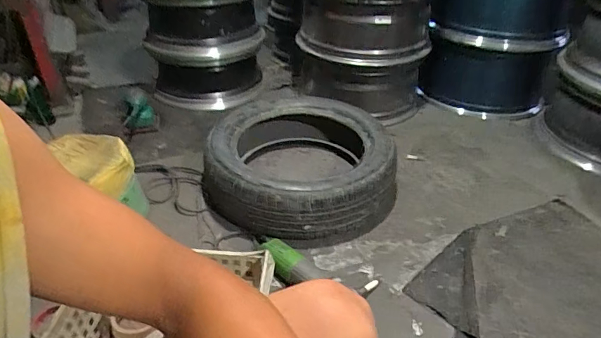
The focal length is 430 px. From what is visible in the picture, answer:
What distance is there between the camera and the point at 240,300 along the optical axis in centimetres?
31.6

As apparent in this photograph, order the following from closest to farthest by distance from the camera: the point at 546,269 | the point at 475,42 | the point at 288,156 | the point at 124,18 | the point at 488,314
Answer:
1. the point at 488,314
2. the point at 546,269
3. the point at 288,156
4. the point at 475,42
5. the point at 124,18

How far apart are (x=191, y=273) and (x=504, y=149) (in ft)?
4.43

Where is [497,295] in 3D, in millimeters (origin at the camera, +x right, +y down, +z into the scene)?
(407, 261, 884)

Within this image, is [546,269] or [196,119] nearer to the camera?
[546,269]

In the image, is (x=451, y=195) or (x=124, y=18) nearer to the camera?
(x=451, y=195)

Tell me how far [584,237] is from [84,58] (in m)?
1.86

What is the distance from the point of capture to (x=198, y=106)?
1.61 meters

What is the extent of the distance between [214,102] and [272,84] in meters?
0.32

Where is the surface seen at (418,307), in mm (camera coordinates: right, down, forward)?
(239, 280, 864)

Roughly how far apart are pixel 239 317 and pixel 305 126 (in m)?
1.11

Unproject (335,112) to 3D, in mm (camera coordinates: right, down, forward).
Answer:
(104, -168, 1265)

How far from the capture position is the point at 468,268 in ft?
3.09

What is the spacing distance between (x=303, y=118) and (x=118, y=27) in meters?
1.50

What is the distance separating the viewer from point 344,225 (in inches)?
39.47

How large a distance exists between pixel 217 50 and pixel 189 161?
466 millimetres

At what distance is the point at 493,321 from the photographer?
0.84 meters

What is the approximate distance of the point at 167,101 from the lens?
163.8 cm

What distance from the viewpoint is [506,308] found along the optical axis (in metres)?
0.86

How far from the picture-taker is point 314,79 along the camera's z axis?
5.326 feet

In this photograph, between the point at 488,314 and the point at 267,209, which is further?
the point at 267,209

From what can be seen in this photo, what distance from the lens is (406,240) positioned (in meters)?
1.02

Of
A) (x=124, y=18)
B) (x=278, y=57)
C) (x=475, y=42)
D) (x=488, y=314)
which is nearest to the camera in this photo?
(x=488, y=314)
